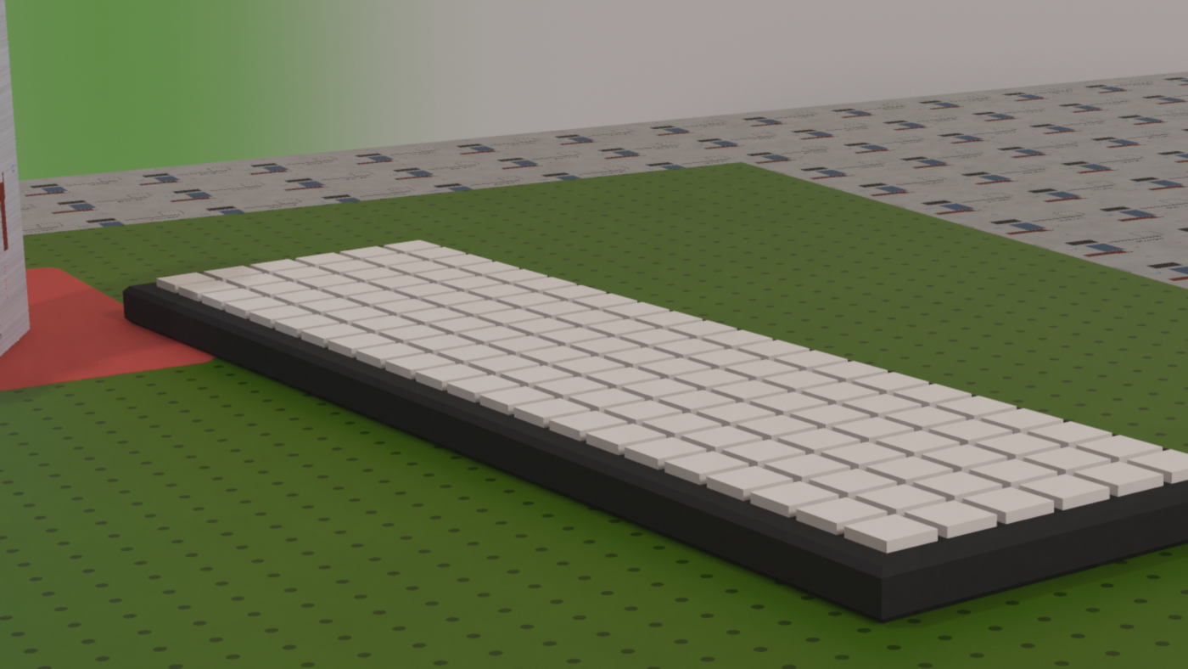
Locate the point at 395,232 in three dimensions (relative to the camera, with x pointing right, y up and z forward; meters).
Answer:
(-0.085, 0.044, 1.145)

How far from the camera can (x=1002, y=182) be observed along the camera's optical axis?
16.835 ft

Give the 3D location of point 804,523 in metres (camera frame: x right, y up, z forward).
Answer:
(0.052, -0.047, 0.660)

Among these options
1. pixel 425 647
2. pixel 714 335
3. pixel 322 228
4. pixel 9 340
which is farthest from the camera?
pixel 322 228

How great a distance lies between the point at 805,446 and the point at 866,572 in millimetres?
97

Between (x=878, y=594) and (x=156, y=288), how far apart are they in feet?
1.379

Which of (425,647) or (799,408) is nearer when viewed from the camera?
(425,647)

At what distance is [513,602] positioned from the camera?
2.137 feet

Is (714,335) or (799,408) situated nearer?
(799,408)

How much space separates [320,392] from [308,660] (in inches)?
9.68

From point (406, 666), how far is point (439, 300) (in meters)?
0.323

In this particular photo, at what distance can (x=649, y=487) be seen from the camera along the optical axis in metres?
0.701

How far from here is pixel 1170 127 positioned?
226.77 inches

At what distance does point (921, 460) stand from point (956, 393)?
0.074 m

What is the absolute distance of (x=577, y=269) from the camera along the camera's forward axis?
105.4cm

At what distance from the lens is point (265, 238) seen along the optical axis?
113.8cm

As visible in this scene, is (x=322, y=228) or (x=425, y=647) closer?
(x=425, y=647)

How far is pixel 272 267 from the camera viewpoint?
98.5 cm

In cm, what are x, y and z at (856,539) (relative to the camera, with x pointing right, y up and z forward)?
(6.4, -5.0, 64.4)

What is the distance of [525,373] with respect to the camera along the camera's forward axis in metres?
0.810

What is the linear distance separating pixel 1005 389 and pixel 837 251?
0.778ft

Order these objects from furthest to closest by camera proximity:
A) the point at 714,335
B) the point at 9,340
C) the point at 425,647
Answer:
the point at 9,340, the point at 714,335, the point at 425,647

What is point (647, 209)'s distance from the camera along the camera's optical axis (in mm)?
1183
